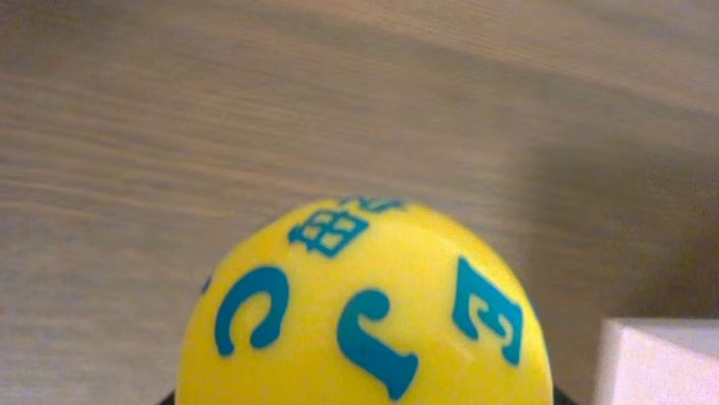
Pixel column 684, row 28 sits 27.7 cm from the camera.
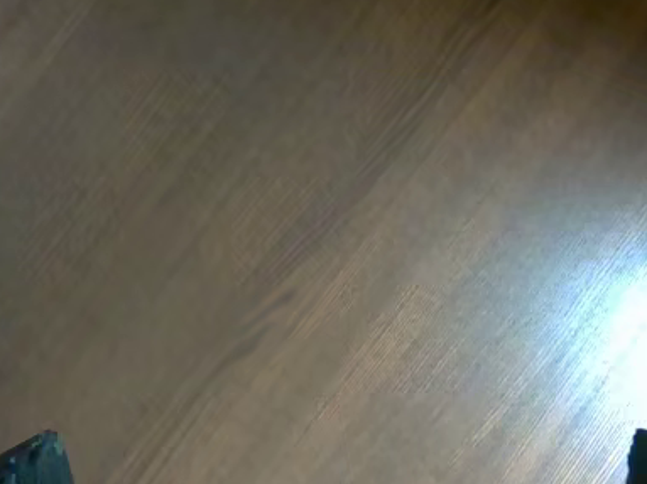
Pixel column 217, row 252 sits 44.2 cm from the camera.
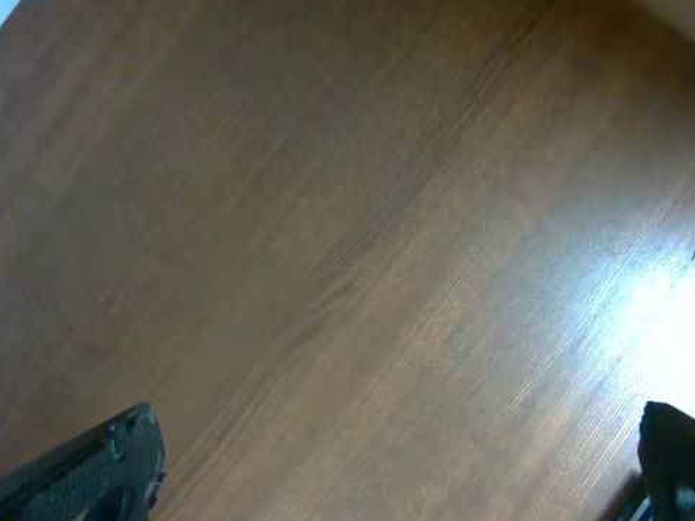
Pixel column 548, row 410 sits 41.4 cm from the camera.
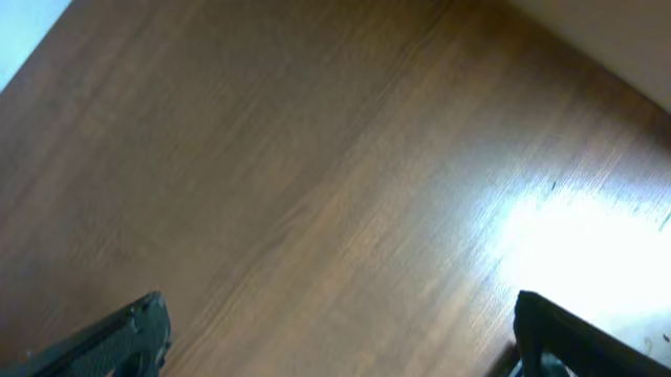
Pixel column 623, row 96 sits 43.5 cm from the camera.
